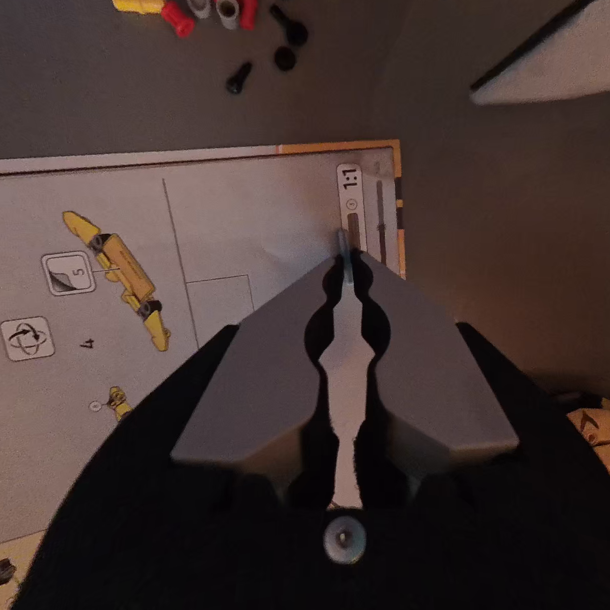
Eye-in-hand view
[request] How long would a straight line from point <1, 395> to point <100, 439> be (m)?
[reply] 0.039 meters
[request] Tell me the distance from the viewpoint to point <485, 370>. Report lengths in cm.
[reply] 7.7 centimeters
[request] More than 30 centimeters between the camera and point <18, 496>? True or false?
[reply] False
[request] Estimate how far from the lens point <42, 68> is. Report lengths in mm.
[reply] 133 millimeters
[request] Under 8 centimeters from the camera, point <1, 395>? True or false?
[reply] False
